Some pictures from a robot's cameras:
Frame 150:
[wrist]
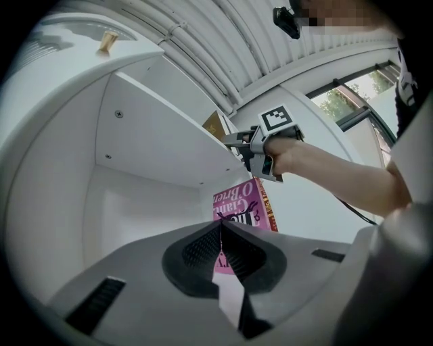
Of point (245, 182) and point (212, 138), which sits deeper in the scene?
point (245, 182)
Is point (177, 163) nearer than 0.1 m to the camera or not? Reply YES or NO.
NO.
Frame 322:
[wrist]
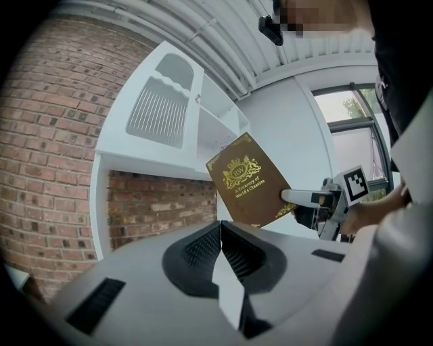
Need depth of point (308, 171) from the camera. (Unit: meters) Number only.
0.839
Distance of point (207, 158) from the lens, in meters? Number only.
0.782
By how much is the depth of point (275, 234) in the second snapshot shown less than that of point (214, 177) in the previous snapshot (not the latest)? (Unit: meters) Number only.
0.312
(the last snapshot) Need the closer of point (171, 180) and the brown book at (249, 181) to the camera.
brown book at (249, 181)
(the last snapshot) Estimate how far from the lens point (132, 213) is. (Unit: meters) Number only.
0.403
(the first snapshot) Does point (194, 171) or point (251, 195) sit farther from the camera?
point (194, 171)
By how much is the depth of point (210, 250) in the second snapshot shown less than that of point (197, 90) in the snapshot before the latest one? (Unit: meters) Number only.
0.272
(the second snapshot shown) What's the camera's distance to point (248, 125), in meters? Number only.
1.001
